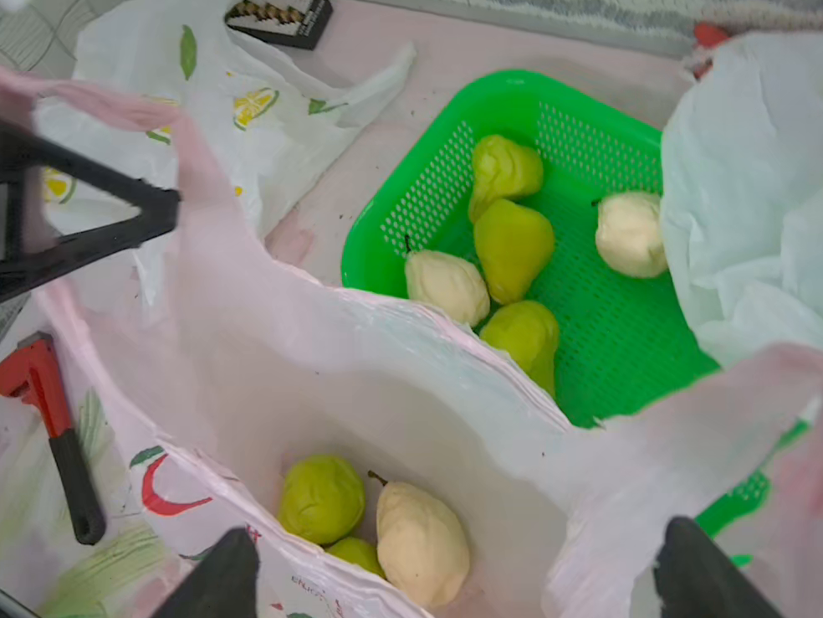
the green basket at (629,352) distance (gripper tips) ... 43.8 centimeters
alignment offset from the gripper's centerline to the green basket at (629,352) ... right 15.5 centimeters, down 22.3 centimeters
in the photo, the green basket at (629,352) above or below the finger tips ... above
